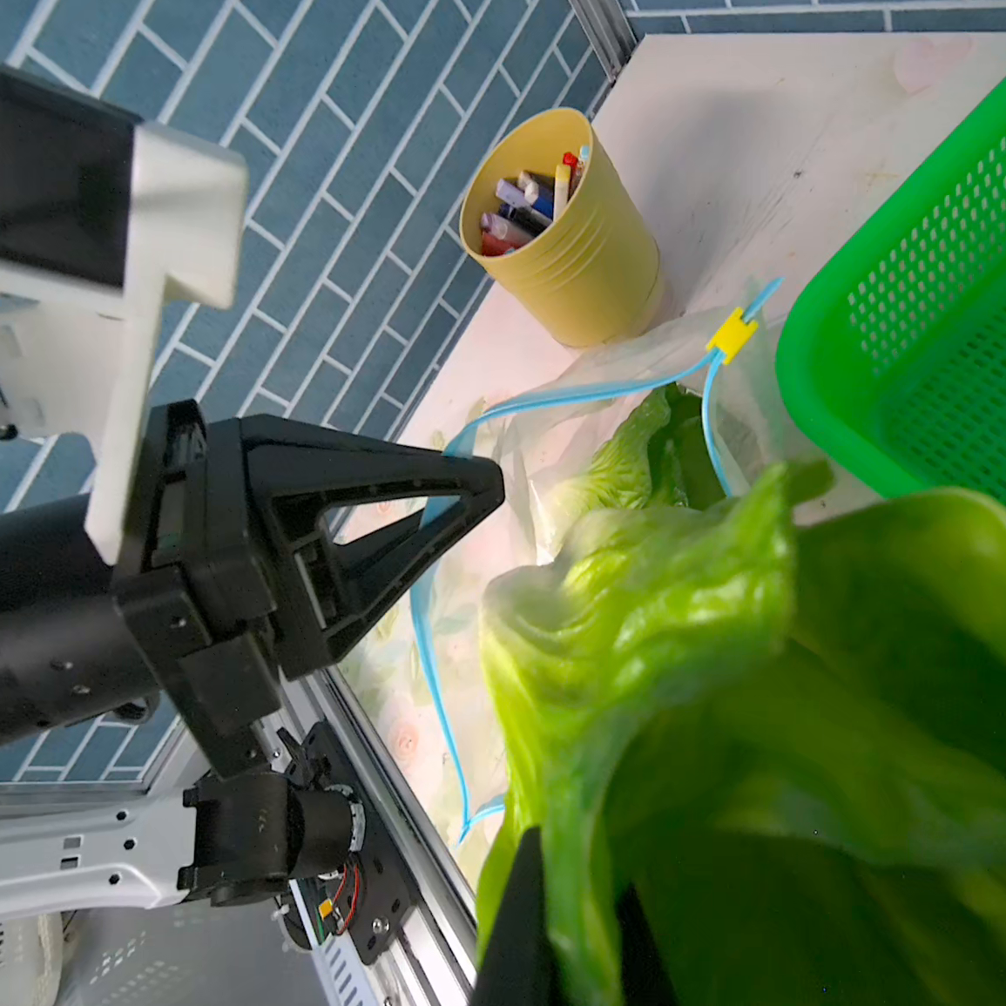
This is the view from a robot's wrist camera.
Operator: Give me the width of the pen cup, please.
Robot: Around 11.1 cm across.
Operator: From this vantage point, how far off is the pen cup?
Robot: Approximately 41.9 cm.
